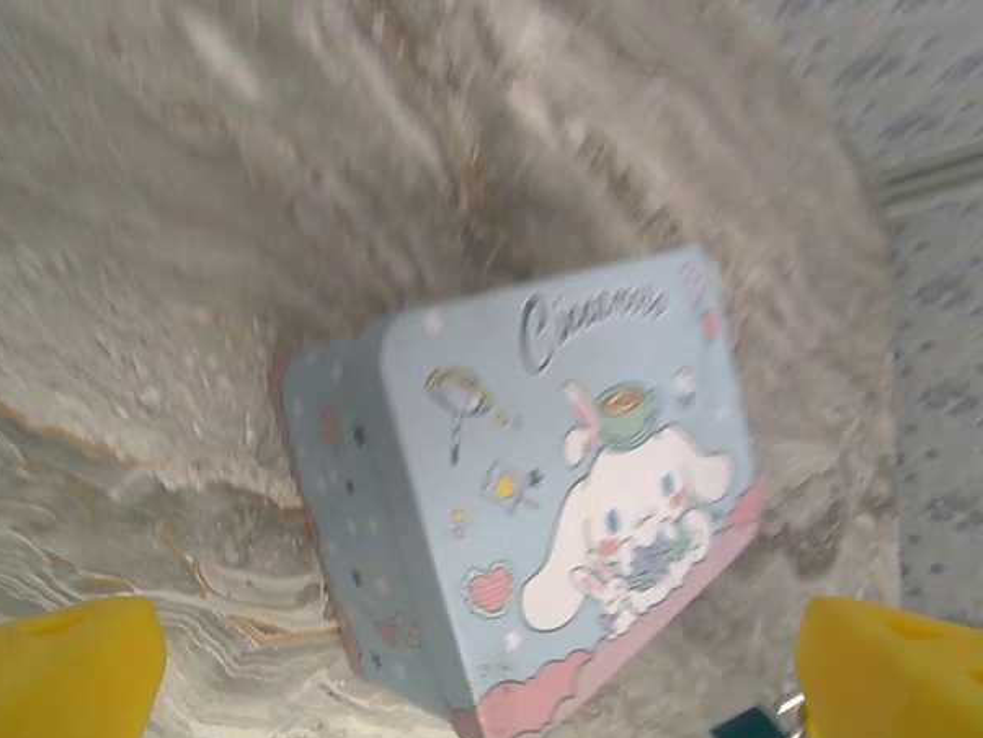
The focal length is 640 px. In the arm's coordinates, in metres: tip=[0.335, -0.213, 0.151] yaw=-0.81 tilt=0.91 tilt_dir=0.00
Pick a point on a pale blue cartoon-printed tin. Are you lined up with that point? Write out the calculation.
Pale blue cartoon-printed tin: pixel (523, 466)
Spot straight below the gripper: (180, 561)
Gap right in the picture ≈ 0.071 m
Gap up in the picture ≈ 0.029 m
Picture right, in the arm's axes = (cos(yaw), sin(yaw)) = (cos(-0.81), sin(-0.81)) = (0.689, -0.724)
Picture up, in the arm's axes = (-sin(yaw), cos(yaw)) = (0.724, 0.689)
Move = gap right · picture right + gap up · picture up = 0.071 · (0.689, -0.724) + 0.029 · (0.724, 0.689) = (0.070, -0.031) m
Target = tip + move = (0.335, -0.213) + (0.070, -0.031) = (0.405, -0.244) m
Distance to move = √(0.070² + (-0.031)²) = 0.077 m
Lined up (within 0.02 m)? 0.077 ≥ 0.02, so no
